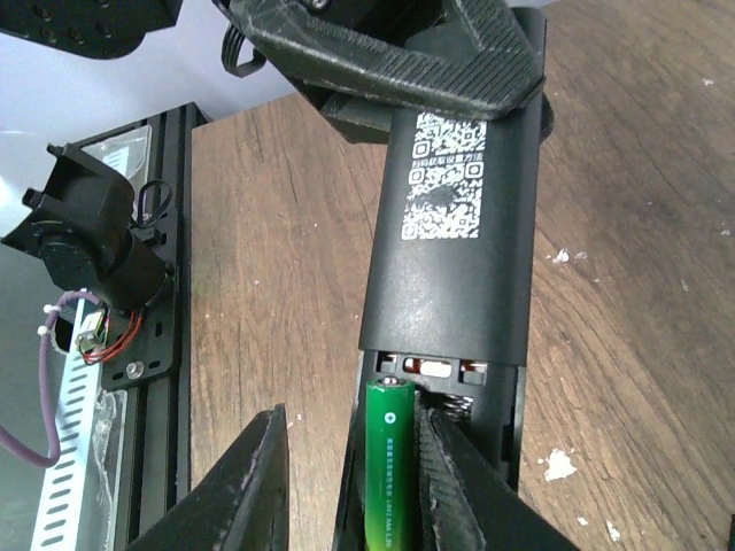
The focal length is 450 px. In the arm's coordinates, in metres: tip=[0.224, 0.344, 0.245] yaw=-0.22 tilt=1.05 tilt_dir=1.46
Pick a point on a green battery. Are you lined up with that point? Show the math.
Green battery: pixel (388, 471)
Spot straight below the gripper: (372, 437)
Offset right in the image ≈ 0.003 m
Offset up in the image ≈ -0.006 m
Image right, in the arm's axes = (cos(yaw), sin(yaw)) = (cos(-0.22), sin(-0.22)) = (0.976, -0.218)
Image up, in the arm's axes = (-sin(yaw), cos(yaw)) = (0.218, 0.976)
Move = offset right · image right + offset up · image up = 0.003 · (0.976, -0.218) + (-0.006) · (0.218, 0.976) = (0.002, -0.007) m
Target = tip + move = (0.224, 0.344) + (0.002, -0.007) = (0.226, 0.337) m
Length of the move = √(0.002² + (-0.007)²) = 0.007 m
Lined up (within 0.02 m)? 0.007 < 0.02, so yes
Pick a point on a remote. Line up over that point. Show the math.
Remote: pixel (454, 229)
Spot straight below the gripper: (372, 437)
Offset right in the image ≈ 0.022 m
Offset up in the image ≈ 0.041 m
Image right, in the arm's axes = (cos(yaw), sin(yaw)) = (cos(-0.22), sin(-0.22)) = (0.976, -0.218)
Image up, in the arm's axes = (-sin(yaw), cos(yaw)) = (0.218, 0.976)
Move = offset right · image right + offset up · image up = 0.022 · (0.976, -0.218) + 0.041 · (0.218, 0.976) = (0.030, 0.035) m
Target = tip + move = (0.224, 0.344) + (0.030, 0.035) = (0.254, 0.379) m
Length of the move = √(0.030² + 0.035²) = 0.046 m
Lined up before moving (within 0.02 m)? 0.046 ≥ 0.02, so no
